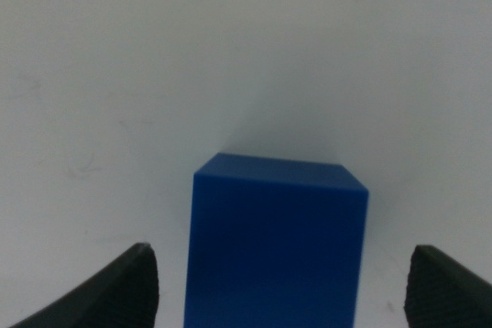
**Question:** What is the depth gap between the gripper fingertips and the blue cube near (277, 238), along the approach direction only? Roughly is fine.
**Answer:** 0.02 m.

